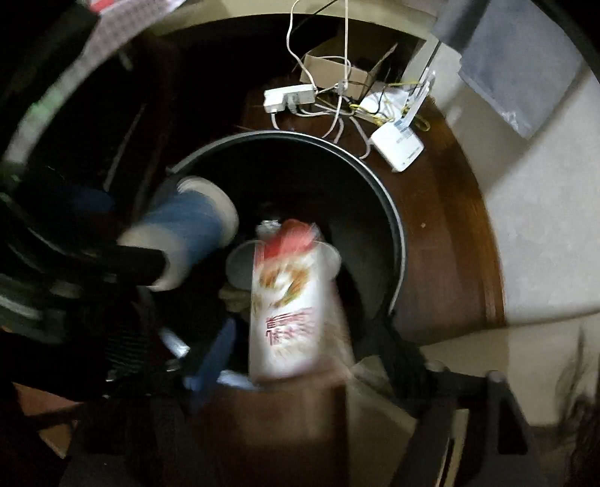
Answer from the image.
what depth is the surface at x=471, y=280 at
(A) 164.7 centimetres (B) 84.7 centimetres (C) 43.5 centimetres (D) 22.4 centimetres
C
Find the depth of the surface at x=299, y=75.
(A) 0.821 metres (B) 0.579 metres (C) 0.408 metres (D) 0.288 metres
B
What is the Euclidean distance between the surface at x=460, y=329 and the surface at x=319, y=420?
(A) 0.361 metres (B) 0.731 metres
A
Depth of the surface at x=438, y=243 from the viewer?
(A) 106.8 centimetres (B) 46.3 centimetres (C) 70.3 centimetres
B
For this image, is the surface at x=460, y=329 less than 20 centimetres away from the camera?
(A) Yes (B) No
B
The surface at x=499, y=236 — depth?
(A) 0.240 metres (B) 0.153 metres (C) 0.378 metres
C
